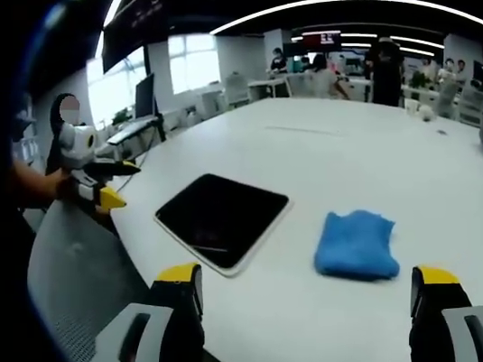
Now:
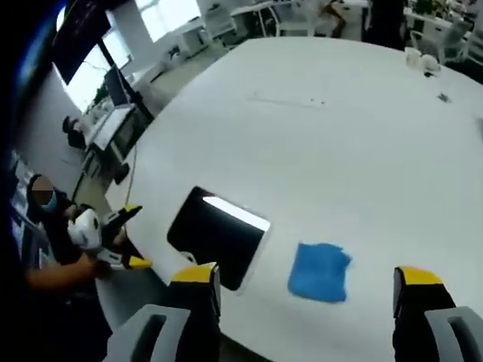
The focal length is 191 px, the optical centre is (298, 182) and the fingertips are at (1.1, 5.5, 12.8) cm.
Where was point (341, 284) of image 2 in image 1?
[388, 255]
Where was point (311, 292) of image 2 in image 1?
[346, 265]
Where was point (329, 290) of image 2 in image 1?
[374, 260]
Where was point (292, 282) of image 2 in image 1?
[319, 255]
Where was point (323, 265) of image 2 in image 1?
[362, 233]
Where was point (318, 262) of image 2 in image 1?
[355, 229]
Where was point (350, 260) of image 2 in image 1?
[393, 226]
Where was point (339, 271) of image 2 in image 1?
[383, 239]
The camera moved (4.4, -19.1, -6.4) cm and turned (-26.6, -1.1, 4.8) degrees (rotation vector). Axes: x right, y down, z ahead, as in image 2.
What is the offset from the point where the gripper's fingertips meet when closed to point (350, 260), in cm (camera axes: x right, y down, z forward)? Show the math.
Same point in image 1: (393, 226)
Lens distortion: large, but it mostly cancels out here
With the camera's turn undone = (393, 226) rotated by (26.6, 1.1, -4.8) degrees = (398, 127)
Parallax in y = 127 − 260 = -133 px
Pixels from centre = 127 − 182 = -55 px
Depth = (focal length × move down − pixels from centre × move ahead) / parallax = (191 × (-19.1) − (-55) × (-6.4)) / (-133) = (-3648.1 − 352) / (-133) = -4000.1 / (-133) = 30.1 cm
Right of the camera ≈ 9.1 cm
Down from the camera ≈ 13.5 cm
From the fingertips = (right, down, depth) − fingertips = (9.1, 13.5, 30.1) − (1.1, 5.5, 12.8) = (8.0, 8.0, 17.3) cm
Between the fingers? no
